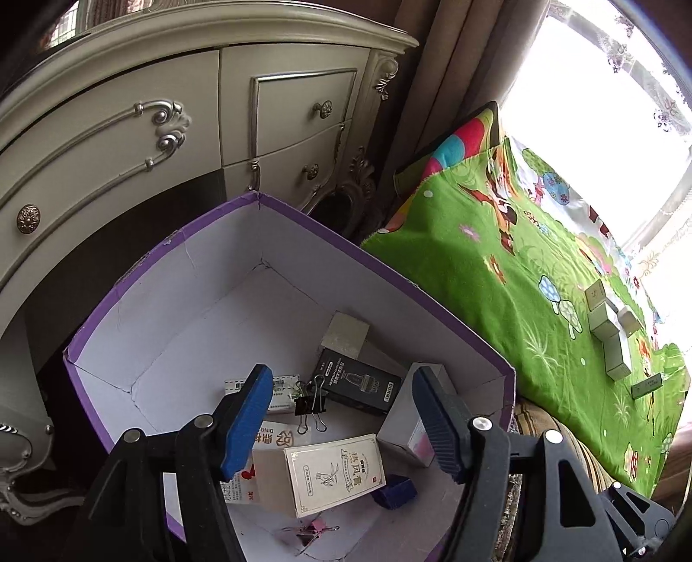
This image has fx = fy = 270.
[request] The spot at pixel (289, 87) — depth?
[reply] approximately 233 millimetres
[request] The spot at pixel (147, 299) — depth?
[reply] approximately 193 millimetres
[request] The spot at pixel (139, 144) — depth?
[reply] approximately 165 millimetres
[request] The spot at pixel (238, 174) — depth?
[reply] approximately 288 millimetres
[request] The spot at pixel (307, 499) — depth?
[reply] approximately 138 millimetres
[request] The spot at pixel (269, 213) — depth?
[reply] approximately 247 millimetres
